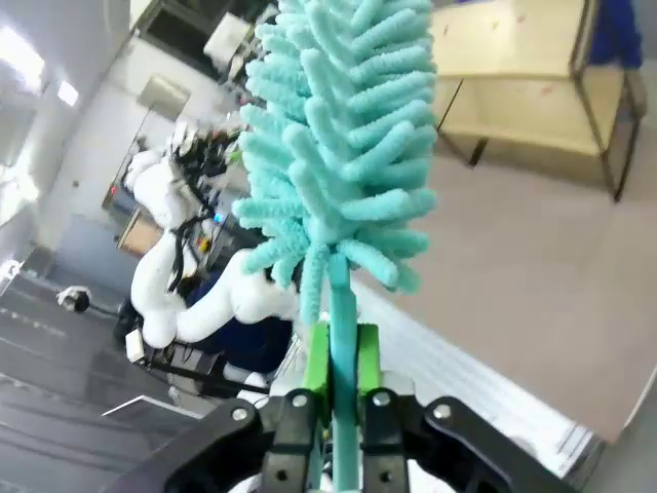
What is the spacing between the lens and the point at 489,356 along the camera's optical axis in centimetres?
68.1

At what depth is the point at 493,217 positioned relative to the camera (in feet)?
2.586

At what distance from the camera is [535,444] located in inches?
24.70

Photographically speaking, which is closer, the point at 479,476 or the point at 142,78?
the point at 479,476

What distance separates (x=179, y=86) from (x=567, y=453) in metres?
6.525

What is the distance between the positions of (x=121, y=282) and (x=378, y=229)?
657.4 centimetres

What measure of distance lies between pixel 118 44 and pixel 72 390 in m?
4.842

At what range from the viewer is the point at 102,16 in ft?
9.445

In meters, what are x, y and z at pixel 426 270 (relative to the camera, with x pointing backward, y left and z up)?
(-0.885, -0.239, -0.042)

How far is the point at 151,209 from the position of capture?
3.075 ft

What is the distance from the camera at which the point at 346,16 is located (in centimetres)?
11.4

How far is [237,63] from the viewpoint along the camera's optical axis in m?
4.426

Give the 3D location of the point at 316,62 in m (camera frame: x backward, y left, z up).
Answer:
(-0.104, 0.004, 0.059)

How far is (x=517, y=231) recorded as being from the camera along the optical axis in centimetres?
72.6

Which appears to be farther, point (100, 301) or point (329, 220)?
point (100, 301)

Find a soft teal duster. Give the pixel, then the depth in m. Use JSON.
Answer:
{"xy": [344, 135], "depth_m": 0.112}

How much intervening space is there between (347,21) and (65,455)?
12.727 feet

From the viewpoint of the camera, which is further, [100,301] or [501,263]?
[100,301]
